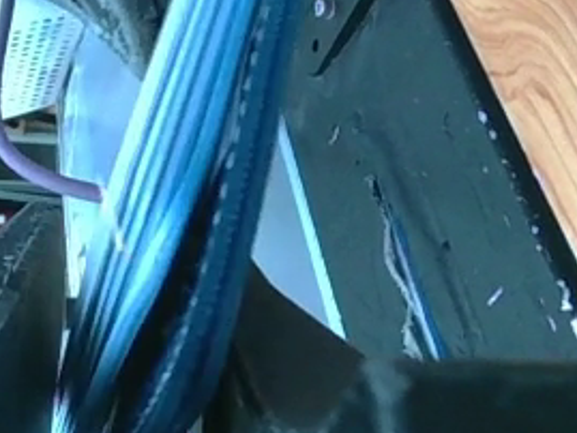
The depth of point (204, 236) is 9 centimetres.
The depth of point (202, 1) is 9 centimetres.
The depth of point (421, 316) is 35 centimetres.
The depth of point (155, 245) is 9 centimetres.
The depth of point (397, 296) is 36 centimetres.
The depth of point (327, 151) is 41 centimetres.
